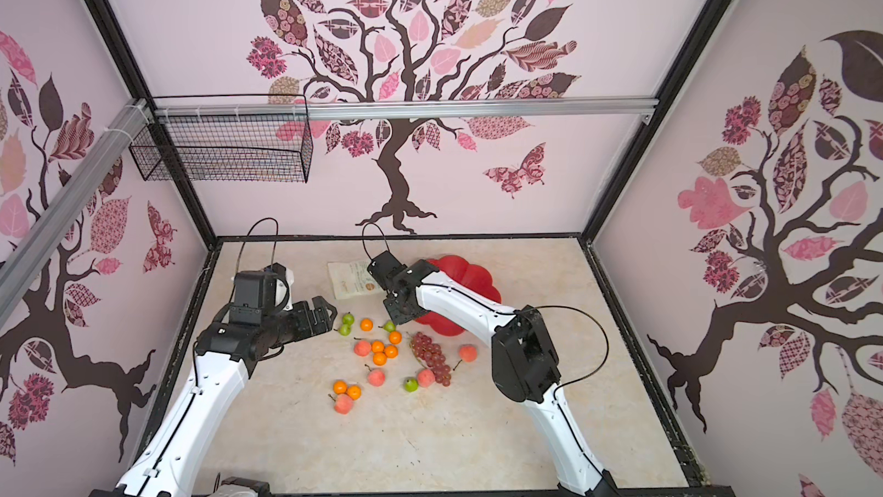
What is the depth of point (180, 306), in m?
1.10
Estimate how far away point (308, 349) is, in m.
1.00
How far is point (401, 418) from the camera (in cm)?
88.4
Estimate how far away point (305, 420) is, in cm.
88.5
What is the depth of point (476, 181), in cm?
114.9
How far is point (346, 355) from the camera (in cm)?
98.2
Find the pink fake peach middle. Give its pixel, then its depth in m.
(376, 377), 0.906 m
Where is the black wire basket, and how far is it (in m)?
(166, 154), 0.975 m
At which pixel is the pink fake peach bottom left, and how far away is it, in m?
(343, 404), 0.867 m
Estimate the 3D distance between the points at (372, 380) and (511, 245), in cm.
61.6
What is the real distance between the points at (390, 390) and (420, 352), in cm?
11.4
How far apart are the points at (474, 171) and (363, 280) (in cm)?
43.7
